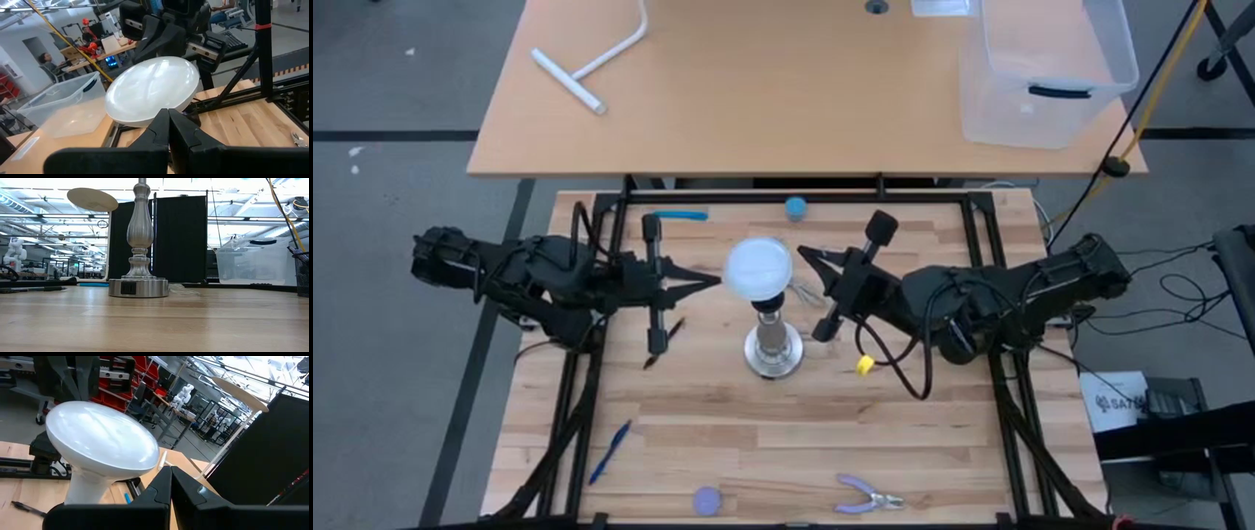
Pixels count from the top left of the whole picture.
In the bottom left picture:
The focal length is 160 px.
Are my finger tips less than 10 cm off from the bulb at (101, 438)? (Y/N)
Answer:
Y
